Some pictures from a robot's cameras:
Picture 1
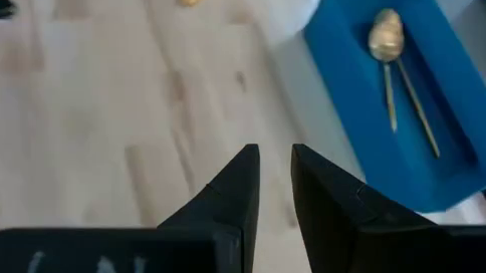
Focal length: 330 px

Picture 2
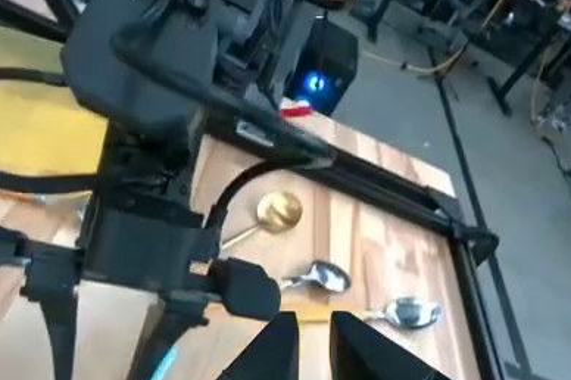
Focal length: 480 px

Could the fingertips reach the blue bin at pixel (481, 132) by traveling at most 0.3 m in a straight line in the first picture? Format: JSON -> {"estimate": false}
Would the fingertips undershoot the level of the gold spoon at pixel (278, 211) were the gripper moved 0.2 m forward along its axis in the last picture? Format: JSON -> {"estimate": true}
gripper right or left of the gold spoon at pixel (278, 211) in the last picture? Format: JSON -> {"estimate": "right"}
